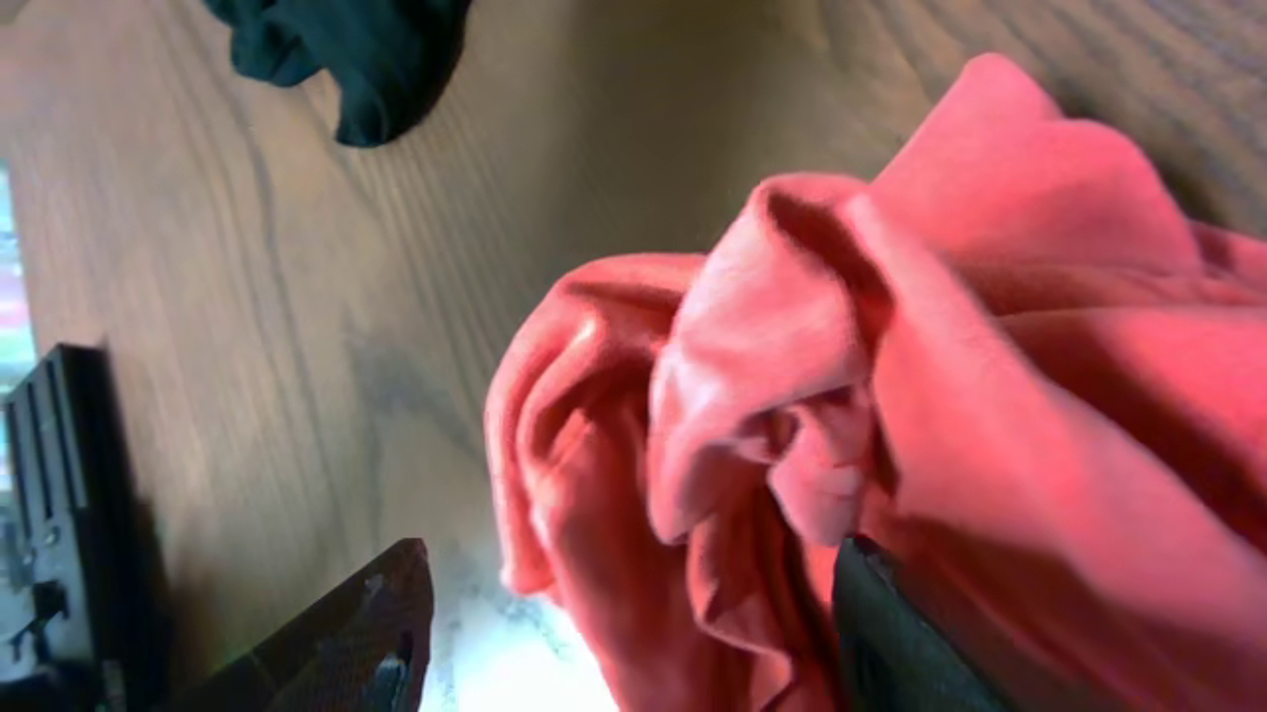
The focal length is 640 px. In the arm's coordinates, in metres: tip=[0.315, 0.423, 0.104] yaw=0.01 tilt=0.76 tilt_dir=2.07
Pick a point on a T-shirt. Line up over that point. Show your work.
T-shirt: pixel (949, 339)
Where the gripper would land: (668, 577)
Offset right in the image ≈ 0.045 m
Offset up in the image ≈ 0.034 m
Image right, in the arm's axes = (cos(yaw), sin(yaw)) = (cos(0.01), sin(0.01)) = (1.000, 0.010)
Image up, in the arm's axes = (-sin(yaw), cos(yaw)) = (-0.010, 1.000)
Move = offset right × image right + offset up × image up = 0.045 × (1.000, 0.010) + 0.034 × (-0.010, 1.000) = (0.045, 0.034) m
New position = tip + move = (0.315, 0.423) + (0.045, 0.034) = (0.360, 0.457) m
Length of the move = √(0.045² + 0.034²) = 0.056 m
Lined up before the move (within 0.02 m)? 0.056 ≥ 0.02, so no
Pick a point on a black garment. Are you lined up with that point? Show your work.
Black garment: pixel (359, 48)
Where the gripper would land: (668, 577)
Offset right in the image ≈ -0.162 m
Offset up in the image ≈ 0.200 m
Image right, in the arm's axes = (cos(yaw), sin(yaw)) = (cos(0.01), sin(0.01)) = (1.000, 0.010)
Image up, in the arm's axes = (-sin(yaw), cos(yaw)) = (-0.010, 1.000)
Move = offset right × image right + offset up × image up = -0.162 × (1.000, 0.010) + 0.200 × (-0.010, 1.000) = (-0.164, 0.198) m
New position = tip + move = (0.315, 0.423) + (-0.164, 0.198) = (0.151, 0.621) m
Length of the move = √((-0.164)² + 0.198²) = 0.257 m
Lined up (within 0.02 m)? 0.257 ≥ 0.02, so no
